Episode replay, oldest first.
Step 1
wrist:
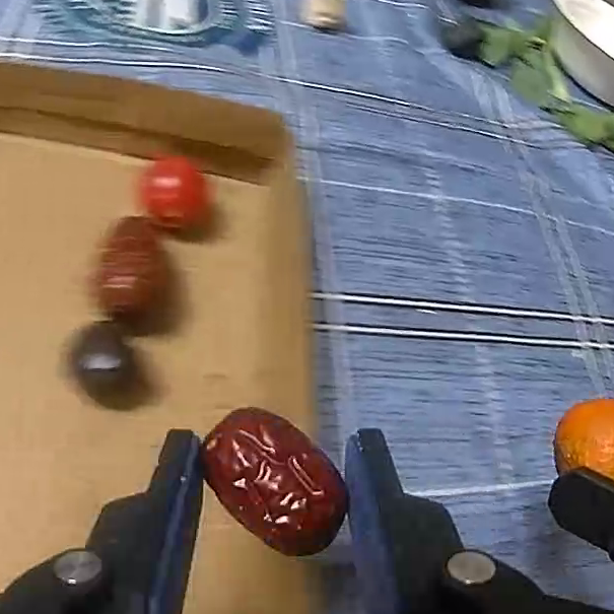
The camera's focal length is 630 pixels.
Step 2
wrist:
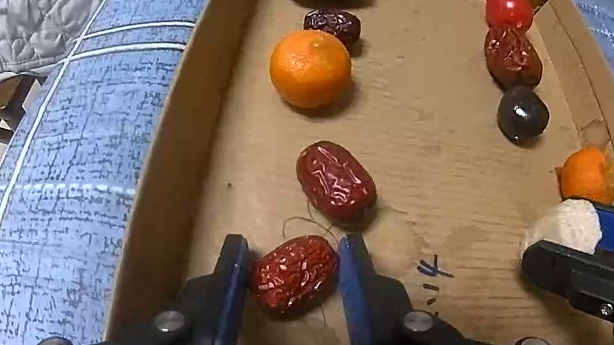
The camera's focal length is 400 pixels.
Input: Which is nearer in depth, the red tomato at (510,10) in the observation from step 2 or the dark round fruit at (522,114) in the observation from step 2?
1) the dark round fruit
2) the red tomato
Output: 1
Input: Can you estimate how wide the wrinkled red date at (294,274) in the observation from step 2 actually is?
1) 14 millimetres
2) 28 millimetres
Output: 2
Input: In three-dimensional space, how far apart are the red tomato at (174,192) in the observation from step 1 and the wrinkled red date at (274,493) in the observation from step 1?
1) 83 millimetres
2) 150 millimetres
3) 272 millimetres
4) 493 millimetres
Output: 2
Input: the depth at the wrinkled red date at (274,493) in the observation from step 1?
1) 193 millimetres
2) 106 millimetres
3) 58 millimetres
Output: 2
